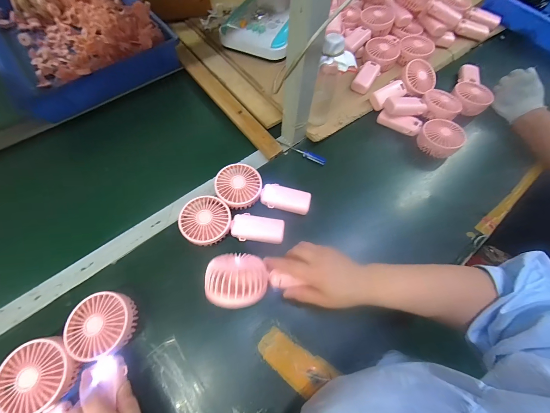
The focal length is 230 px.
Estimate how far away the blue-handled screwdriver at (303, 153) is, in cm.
51.9
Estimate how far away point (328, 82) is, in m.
0.435
